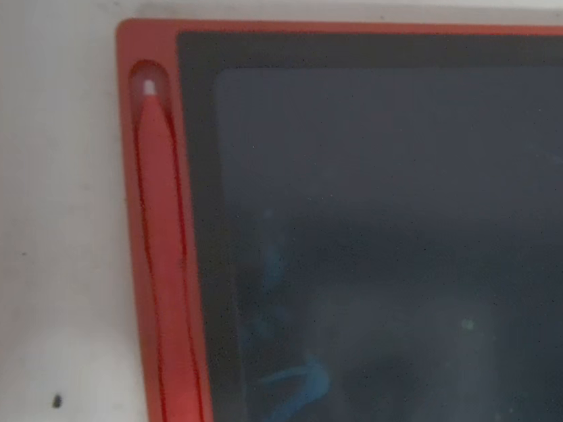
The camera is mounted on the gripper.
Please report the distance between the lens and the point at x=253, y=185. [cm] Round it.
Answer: approximately 13 centimeters
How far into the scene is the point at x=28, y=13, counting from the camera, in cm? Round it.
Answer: approximately 13 centimeters
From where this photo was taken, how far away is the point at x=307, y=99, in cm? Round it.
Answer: approximately 13 centimeters
